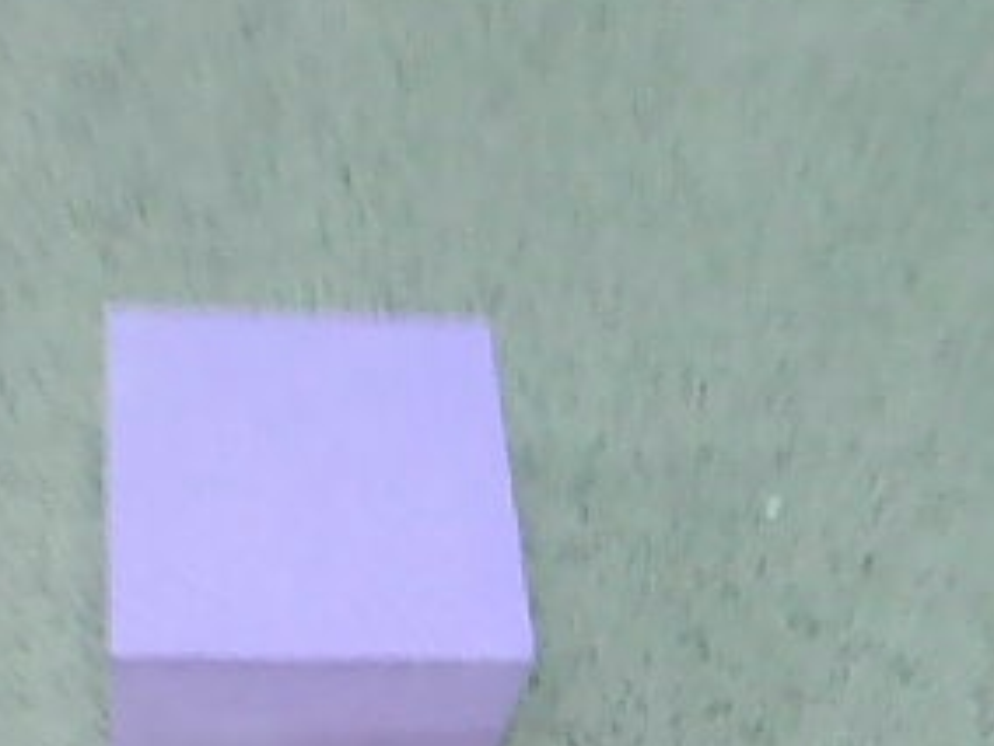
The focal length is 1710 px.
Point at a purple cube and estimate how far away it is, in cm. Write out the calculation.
Position in the image: (323, 642)
Opposite edges: (110, 569), (519, 569)
Size in the image = 519 - 110 = 409 px
Real size ~ 5.9 cm
Distance = focal length * real size / size in the image = 1710 * 5.9 / 409 = 24.7 cm
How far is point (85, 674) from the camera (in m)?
0.299
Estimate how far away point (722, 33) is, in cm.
40.4
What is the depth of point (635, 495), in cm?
33.3
